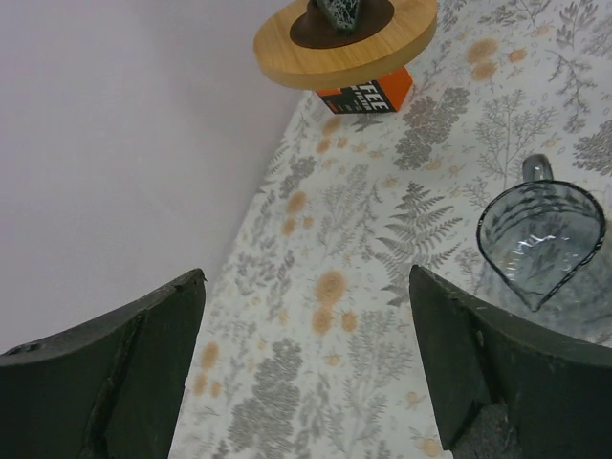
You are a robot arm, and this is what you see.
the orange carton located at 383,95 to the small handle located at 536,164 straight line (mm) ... 281
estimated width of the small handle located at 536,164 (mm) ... 21
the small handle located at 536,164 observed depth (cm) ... 27.9
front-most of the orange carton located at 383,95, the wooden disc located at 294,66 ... wooden disc
